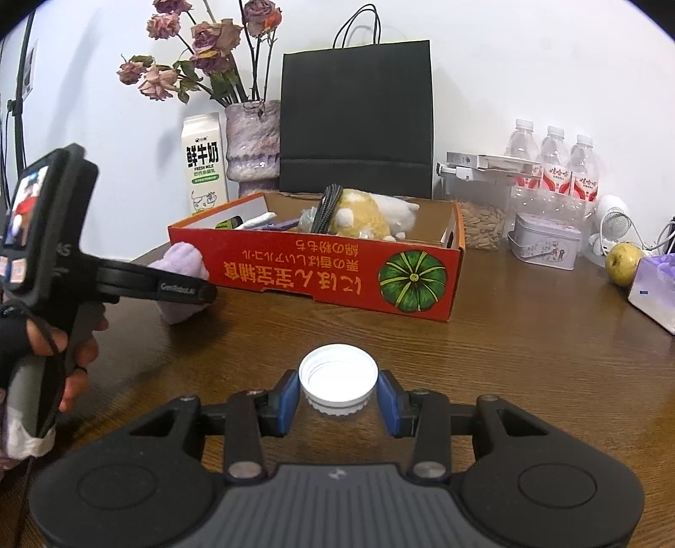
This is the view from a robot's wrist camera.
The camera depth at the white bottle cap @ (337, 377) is 14.2 cm.
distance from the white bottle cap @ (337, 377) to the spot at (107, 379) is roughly 20.1 cm
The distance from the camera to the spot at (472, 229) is 43.6 cm.
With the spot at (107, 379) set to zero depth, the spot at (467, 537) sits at -16.4 cm.
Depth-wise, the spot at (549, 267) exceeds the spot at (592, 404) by 22.9 cm.
